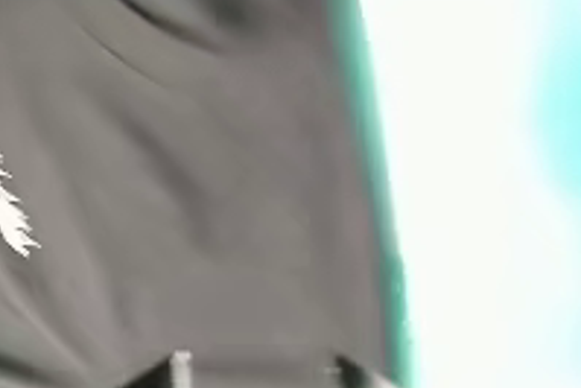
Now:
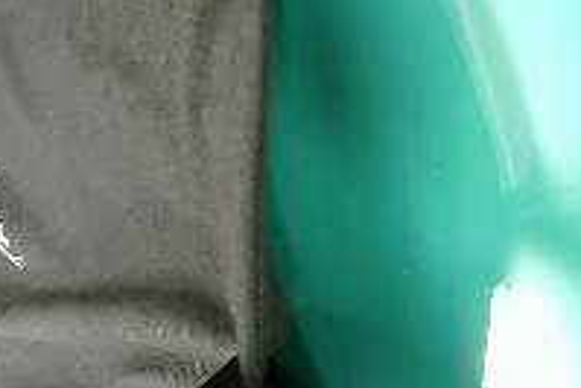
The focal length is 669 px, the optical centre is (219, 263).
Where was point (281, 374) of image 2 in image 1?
on the gripper
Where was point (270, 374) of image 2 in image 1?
on the gripper
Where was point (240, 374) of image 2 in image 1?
on the gripper
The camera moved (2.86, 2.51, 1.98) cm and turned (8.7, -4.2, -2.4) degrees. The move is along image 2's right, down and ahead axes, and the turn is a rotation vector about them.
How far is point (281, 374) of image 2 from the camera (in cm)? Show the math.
Same point in image 1: it moves with the camera, so can't triangulate
Estimated depth ≈ 15.0 cm
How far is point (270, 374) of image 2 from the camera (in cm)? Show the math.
Same point in image 1: it moves with the camera, so can't triangulate
Estimated depth ≈ 14.9 cm
